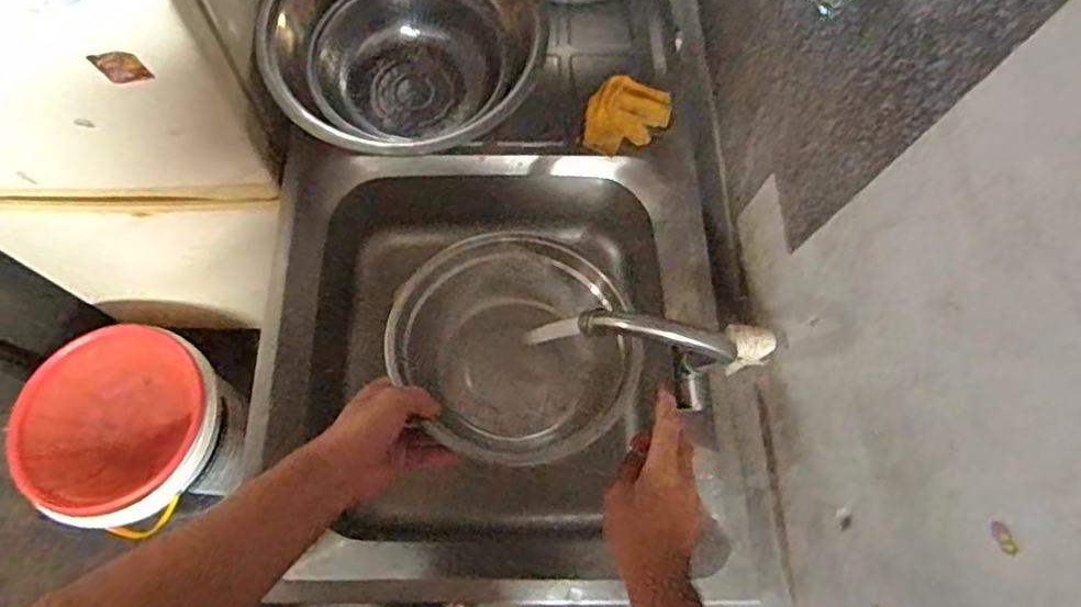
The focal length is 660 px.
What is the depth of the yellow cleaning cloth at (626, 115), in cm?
82.5
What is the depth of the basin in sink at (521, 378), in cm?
64.5
